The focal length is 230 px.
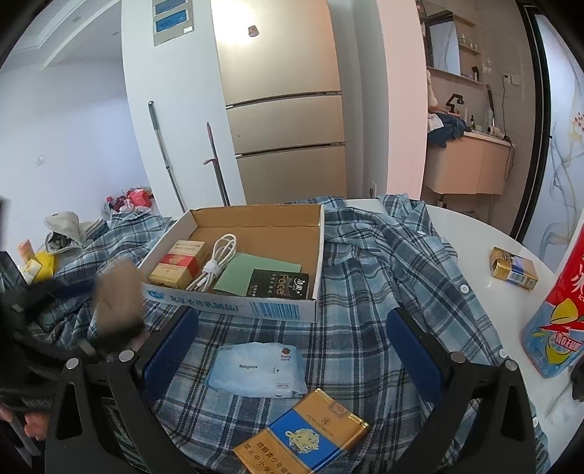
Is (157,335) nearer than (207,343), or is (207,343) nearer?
(157,335)

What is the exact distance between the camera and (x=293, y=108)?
88.8cm

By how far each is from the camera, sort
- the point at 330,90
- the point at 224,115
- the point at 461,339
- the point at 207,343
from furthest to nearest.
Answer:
the point at 224,115, the point at 330,90, the point at 207,343, the point at 461,339

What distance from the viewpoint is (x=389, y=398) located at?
12.8 cm

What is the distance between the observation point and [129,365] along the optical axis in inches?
2.18

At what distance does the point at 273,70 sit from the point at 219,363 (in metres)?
1.041

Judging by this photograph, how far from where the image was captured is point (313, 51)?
2.413ft

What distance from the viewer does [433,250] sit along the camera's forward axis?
0.248 metres

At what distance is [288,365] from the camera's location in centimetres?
15.6

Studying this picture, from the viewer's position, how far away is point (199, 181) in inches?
63.40

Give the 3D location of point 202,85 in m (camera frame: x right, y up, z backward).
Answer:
(-0.604, 1.037, -1.202)

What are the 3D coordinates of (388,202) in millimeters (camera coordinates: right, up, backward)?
(182, 65, -398)

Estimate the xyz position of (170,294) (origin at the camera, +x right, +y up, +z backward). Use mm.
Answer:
(-145, -68, -235)

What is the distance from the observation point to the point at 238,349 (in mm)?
169

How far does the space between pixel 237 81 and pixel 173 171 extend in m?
1.021

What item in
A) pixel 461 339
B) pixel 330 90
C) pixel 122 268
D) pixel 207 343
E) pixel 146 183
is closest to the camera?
pixel 122 268

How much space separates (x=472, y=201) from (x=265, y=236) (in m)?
2.170

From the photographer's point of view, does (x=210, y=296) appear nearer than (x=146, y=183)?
Yes

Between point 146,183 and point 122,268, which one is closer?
point 122,268

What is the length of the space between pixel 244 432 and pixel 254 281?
15.8 centimetres

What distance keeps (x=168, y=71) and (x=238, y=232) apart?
1.586 m

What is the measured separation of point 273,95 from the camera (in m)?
0.855

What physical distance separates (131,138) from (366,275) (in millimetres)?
3694
